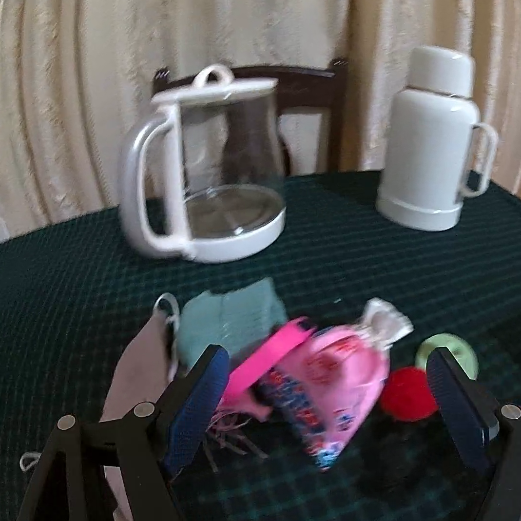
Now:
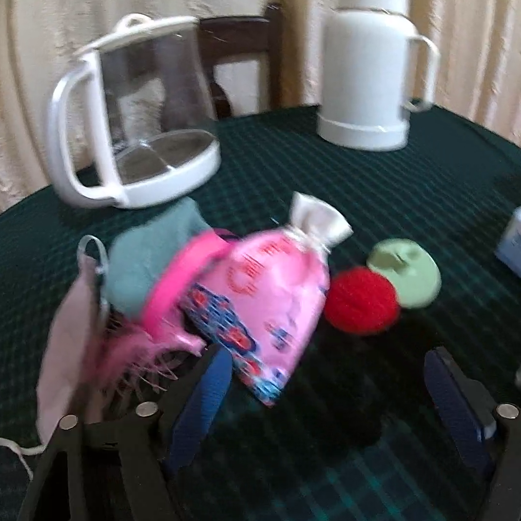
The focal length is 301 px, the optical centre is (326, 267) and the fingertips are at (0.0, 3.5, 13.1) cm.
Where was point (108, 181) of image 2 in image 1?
[177, 233]
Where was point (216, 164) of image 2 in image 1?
[281, 228]
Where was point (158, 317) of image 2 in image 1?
[236, 390]
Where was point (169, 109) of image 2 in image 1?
[240, 166]
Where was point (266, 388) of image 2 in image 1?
[324, 458]
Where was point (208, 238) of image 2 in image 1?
[290, 329]
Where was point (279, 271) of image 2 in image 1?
[351, 368]
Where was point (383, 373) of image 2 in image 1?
[421, 454]
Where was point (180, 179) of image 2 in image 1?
[248, 241]
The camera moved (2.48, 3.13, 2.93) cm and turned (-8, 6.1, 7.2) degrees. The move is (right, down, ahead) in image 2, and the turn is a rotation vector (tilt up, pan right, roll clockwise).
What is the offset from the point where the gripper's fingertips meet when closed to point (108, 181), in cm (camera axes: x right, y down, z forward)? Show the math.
In image 1: (177, 233)
Lens distortion: too large to triangulate
Depth ≈ 22.5 cm
Right of the camera ≈ -21.0 cm
Down from the camera ≈ -8.3 cm
From the fingertips = (right, down, depth) - fingertips = (-21.0, -8.3, 22.5) - (0.0, 3.5, 13.1) = (-21.0, -11.8, 9.4) cm
If I closed now, would that point be between the fingertips? no
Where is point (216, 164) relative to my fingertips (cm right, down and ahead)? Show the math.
In image 1: (281, 228)
Lens distortion: too large to triangulate
Depth ≈ 31.1 cm
Right of the camera ≈ -12.5 cm
Down from the camera ≈ -11.7 cm
From the fingertips = (right, down, depth) - fingertips = (-12.5, -11.7, 31.1) - (0.0, 3.5, 13.1) = (-12.5, -15.2, 18.0) cm
If I closed now, would that point be between the fingertips? no
